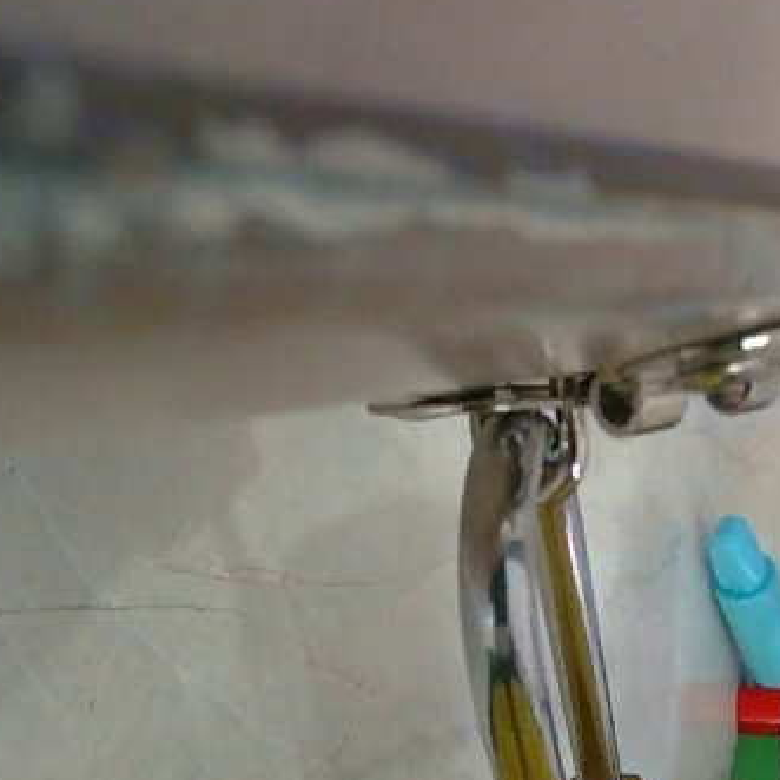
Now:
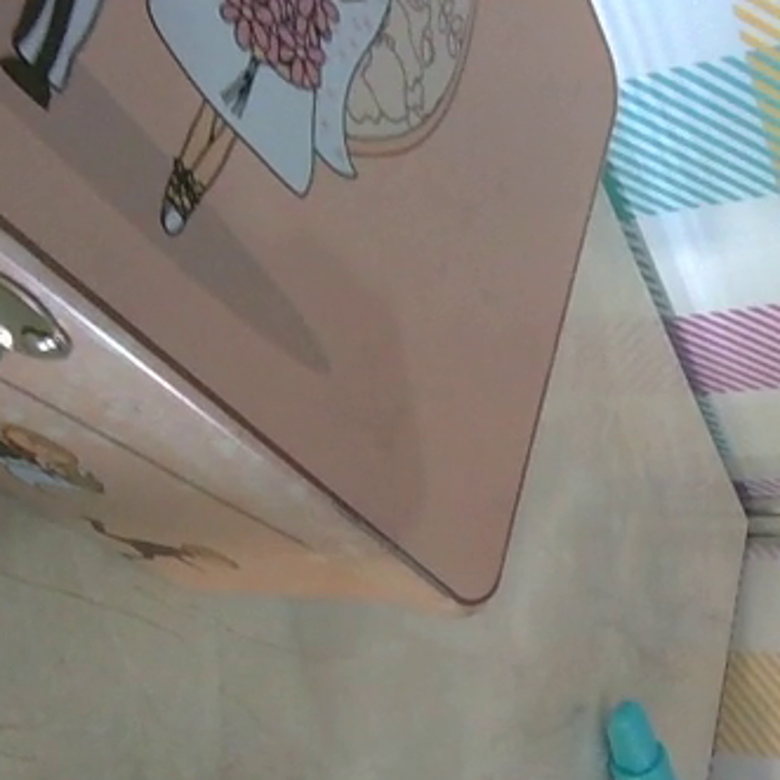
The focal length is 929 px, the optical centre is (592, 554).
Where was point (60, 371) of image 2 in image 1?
moved
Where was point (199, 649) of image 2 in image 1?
[268, 620]
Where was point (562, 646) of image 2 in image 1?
[654, 473]
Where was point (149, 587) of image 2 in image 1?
[183, 561]
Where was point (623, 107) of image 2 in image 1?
out of view
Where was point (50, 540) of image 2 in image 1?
[22, 540]
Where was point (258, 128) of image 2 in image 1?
out of view
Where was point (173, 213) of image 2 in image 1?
out of view
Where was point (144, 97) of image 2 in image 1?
out of view
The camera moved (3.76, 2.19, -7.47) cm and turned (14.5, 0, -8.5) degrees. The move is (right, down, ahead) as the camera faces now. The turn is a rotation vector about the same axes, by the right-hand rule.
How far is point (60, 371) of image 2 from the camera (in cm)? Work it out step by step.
Match in image 1: it moved, so can't triangulate
Depth ≈ 13.1 cm
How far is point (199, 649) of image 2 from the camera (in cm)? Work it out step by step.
Match in image 1: (268, 620)
Lens distortion: small
Without the rotation = (268, 620) rotated by (-14.5, 0, 8.5) degrees = (229, 813)
Parallax in y = 813 − 649 = 164 px
Pixels from centre = 813 − 554 = 259 px
Depth = (focal length × move down − pixels from centre × move ahead) ÷ parallax = (929 × 2.19 − 259 × (-7.47)) ÷ 164 = (2034.51 − (-1934.73)) ÷ 164 = 3969.24 ÷ 164 = 24.2 cm
